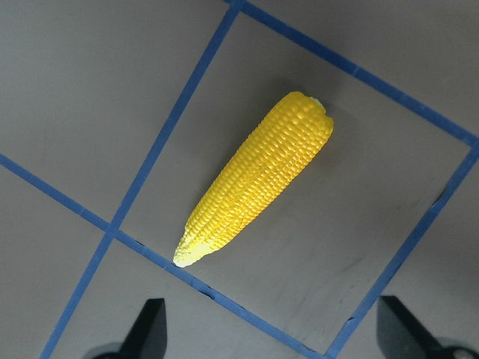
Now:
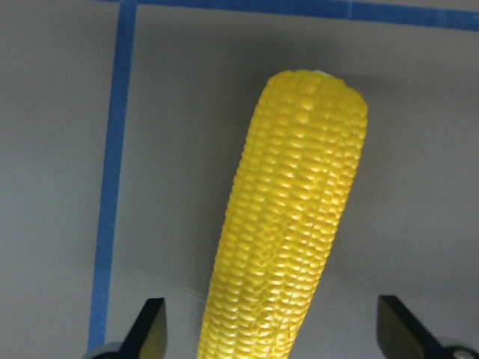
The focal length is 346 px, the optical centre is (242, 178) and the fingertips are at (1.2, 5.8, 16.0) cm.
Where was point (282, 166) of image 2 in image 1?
[274, 139]
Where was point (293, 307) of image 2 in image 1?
[249, 210]
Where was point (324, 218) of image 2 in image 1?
[284, 174]
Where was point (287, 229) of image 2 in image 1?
[263, 171]
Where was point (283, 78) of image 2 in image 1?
[296, 96]
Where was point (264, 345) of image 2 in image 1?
[227, 220]
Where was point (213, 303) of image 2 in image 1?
[211, 192]
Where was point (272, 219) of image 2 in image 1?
[258, 163]
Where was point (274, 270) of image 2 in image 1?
[248, 187]
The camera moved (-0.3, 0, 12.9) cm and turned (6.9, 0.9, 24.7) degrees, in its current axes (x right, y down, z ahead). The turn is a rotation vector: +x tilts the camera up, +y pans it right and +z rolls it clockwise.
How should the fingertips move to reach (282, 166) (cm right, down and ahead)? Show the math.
In image 1: (274, 139)
Lens distortion: small, but the shift is too small to rely on once the turn is undone
Estimated depth ≈ 14.1 cm
Right of the camera = (x - centre x) * depth / focal length = (282 - 242) * 14.1 / 346 = 1.6 cm
Down from the camera = (y - centre y) * depth / focal length = (166 - 178) * 14.1 / 346 = -0.5 cm
From the fingertips = (right, down, depth) - fingertips = (1.6, -0.5, 14.1) - (1.2, 5.8, 16.0) = (0.4, -6.3, -1.9) cm
Is that point where the fingertips would close? no
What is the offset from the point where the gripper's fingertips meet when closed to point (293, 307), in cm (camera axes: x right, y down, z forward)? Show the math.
In image 1: (249, 210)
Lens distortion: small
Without the rotation = (249, 210) rotated by (-6.9, -0.9, -24.7) degrees = (266, 247)
Disparity in y = 247 - 307 = -60 px
Pixels from centre = 247 - 178 = 69 px
Depth = (focal length * move down - pixels from centre * move ahead) / disparity = (346 * 0 - 69 * 12.9) / (-60) = (0 - 890.1) / (-60) = -890.1 / (-60) = 14.8 cm
Right of the camera = (x - centre x) * depth / focal length = (293 - 242) * 14.8 / 346 = 2.2 cm
Down from the camera = (y - centre y) * depth / focal length = (307 - 178) * 14.8 / 346 = 5.5 cm
From the fingertips = (right, down, depth) - fingertips = (2.2, 5.5, 14.8) - (1.2, 5.8, 16.0) = (1.0, -0.3, -1.2) cm
Is that point where the fingertips would close? yes
